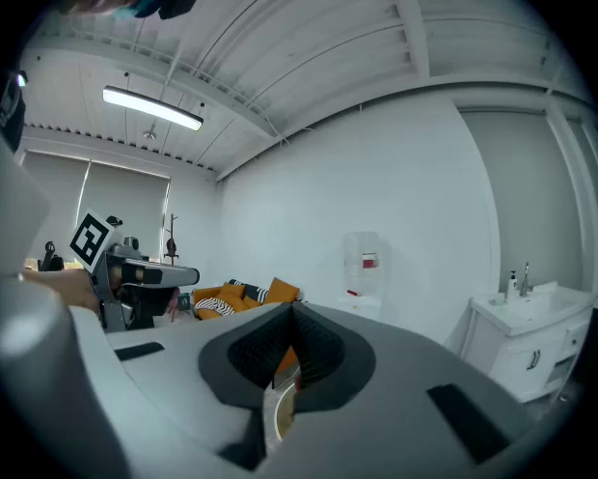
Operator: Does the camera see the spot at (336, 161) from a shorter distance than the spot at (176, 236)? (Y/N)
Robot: Y
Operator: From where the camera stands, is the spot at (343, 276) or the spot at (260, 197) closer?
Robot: spot at (343, 276)
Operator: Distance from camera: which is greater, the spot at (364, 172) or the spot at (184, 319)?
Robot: spot at (184, 319)
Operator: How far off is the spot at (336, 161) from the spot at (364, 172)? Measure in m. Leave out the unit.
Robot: 0.34
